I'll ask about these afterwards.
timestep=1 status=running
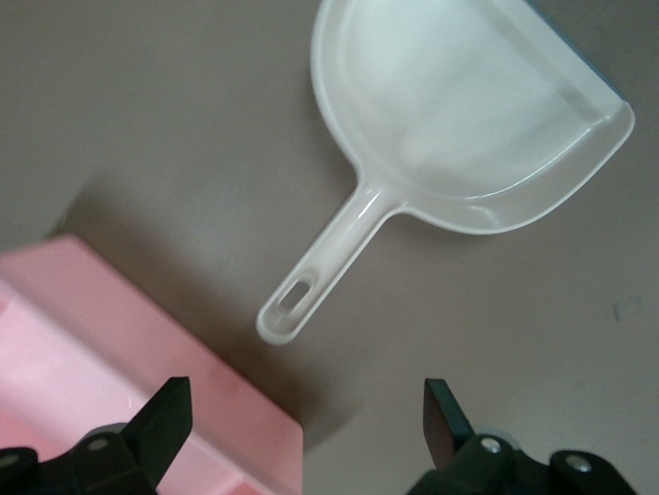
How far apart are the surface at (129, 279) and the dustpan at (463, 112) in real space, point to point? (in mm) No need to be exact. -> The Euclidean distance from the surface at (129, 279) to the dustpan at (463, 112) measures 327mm.
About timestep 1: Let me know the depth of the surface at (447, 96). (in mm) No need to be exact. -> From the look of it, the surface at (447, 96) is 307mm from the camera.
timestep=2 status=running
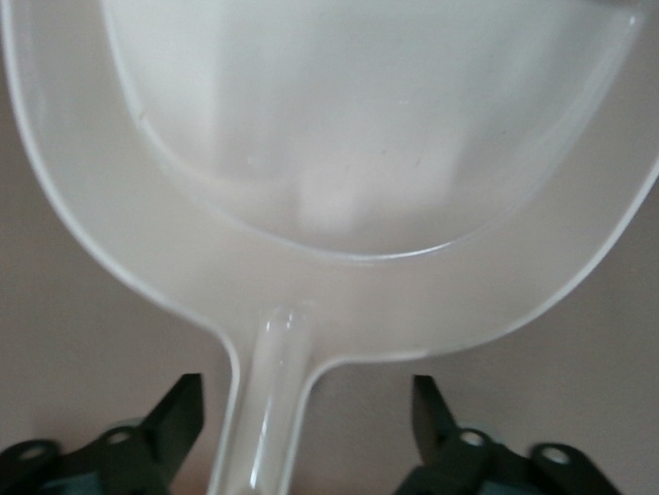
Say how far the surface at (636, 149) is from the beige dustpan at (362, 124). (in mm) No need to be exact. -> A straight line from the surface at (636, 149) to the beige dustpan at (362, 124) would be 106mm long.
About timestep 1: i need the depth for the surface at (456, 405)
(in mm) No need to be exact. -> In camera coordinates, the surface at (456, 405) has a depth of 129mm.
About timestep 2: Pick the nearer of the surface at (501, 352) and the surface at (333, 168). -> Checking the surface at (501, 352) against the surface at (333, 168), the one with less depth is the surface at (333, 168).
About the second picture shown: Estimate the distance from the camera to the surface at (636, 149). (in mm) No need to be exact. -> The depth of the surface at (636, 149) is 149mm.
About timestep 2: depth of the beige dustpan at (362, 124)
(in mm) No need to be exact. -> The z-distance from the camera to the beige dustpan at (362, 124) is 171mm.
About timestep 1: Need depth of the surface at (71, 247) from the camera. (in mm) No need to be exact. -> The z-distance from the camera to the surface at (71, 247) is 341mm.
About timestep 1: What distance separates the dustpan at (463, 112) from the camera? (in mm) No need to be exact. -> Measured from the camera, the dustpan at (463, 112) is 311mm away.
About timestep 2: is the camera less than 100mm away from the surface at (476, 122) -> no
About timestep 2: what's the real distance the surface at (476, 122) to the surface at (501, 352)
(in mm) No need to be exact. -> The surface at (476, 122) and the surface at (501, 352) are 121mm apart.
